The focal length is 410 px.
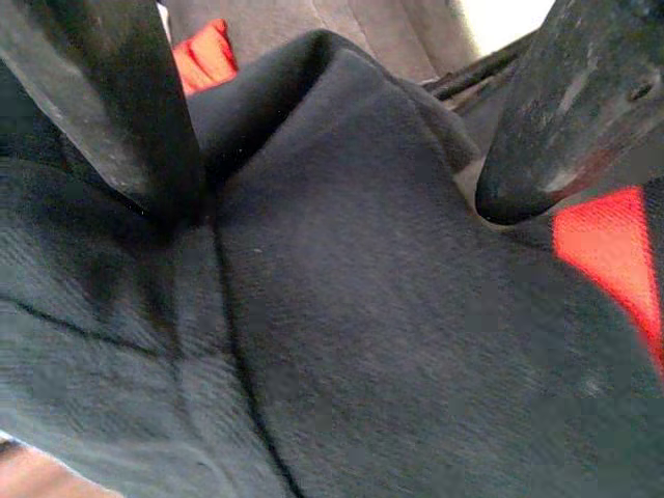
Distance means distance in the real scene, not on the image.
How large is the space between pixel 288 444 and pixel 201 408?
0.051 feet

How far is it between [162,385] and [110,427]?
1.1cm

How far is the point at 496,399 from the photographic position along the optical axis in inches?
2.96

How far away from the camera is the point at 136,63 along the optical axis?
2.37 inches

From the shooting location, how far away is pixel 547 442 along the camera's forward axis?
2.88 inches

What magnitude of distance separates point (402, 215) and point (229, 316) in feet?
0.132

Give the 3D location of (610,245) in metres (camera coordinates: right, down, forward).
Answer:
(0.056, -0.002, 0.081)

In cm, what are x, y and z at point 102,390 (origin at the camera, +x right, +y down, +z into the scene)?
(-3.8, 2.3, 6.9)

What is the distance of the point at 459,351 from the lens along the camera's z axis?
7.7cm

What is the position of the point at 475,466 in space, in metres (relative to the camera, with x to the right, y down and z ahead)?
(0.026, 0.038, 0.072)

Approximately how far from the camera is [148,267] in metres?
0.077

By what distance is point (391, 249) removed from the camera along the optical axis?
0.277ft

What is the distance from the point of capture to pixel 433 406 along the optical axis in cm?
7.5

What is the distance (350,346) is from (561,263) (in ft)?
0.162

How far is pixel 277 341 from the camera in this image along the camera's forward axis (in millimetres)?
76

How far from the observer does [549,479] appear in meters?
0.073

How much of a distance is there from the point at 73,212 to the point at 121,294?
0.054 feet
